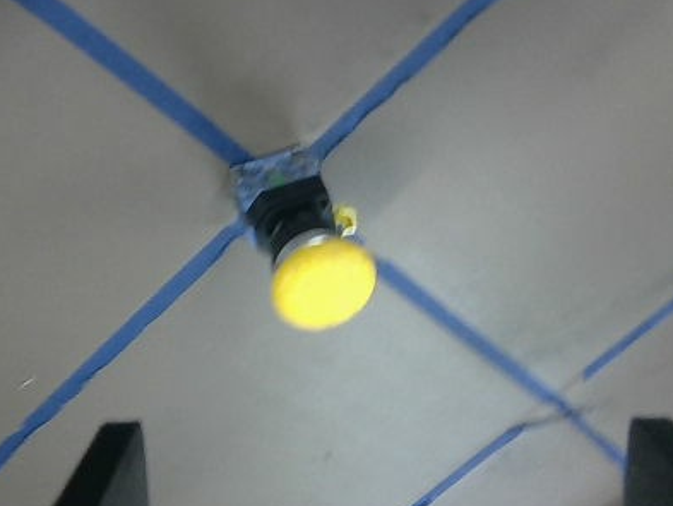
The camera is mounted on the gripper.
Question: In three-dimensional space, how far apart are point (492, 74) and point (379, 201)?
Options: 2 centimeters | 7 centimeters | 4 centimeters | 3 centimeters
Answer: 7 centimeters

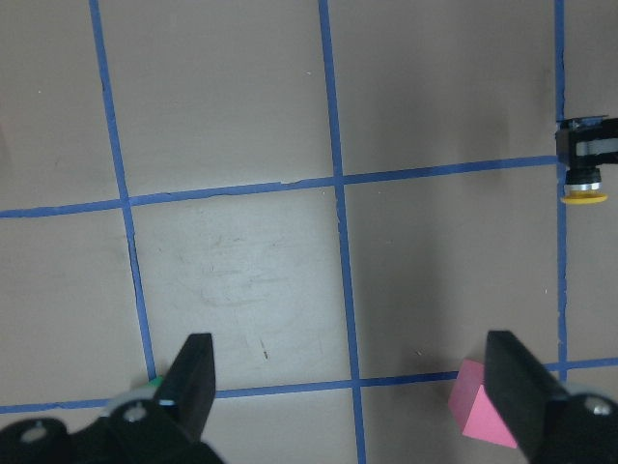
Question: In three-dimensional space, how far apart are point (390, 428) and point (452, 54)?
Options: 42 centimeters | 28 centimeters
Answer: 42 centimeters

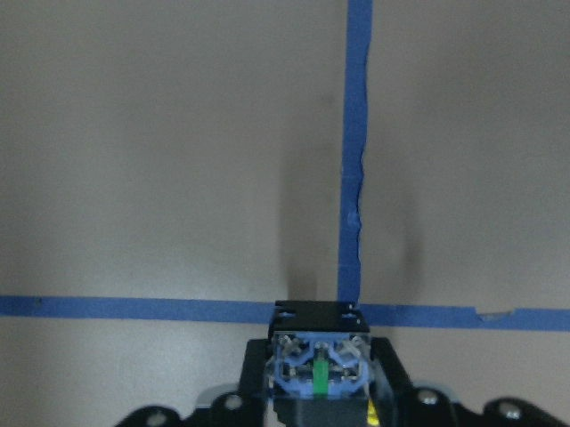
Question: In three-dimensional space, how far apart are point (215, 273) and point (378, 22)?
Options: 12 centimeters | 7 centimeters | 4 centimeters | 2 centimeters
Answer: 12 centimeters

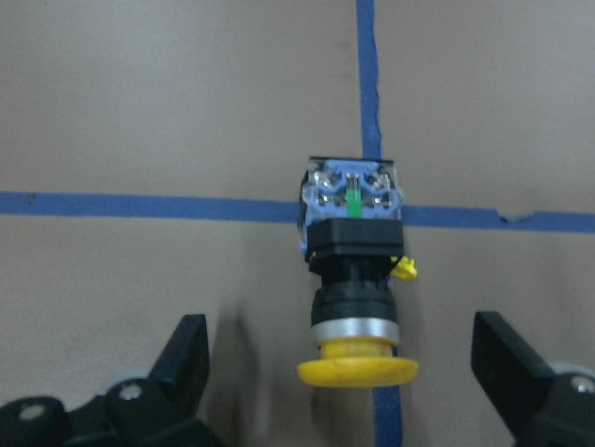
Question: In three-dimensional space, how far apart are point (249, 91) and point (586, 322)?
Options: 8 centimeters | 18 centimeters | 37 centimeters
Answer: 18 centimeters

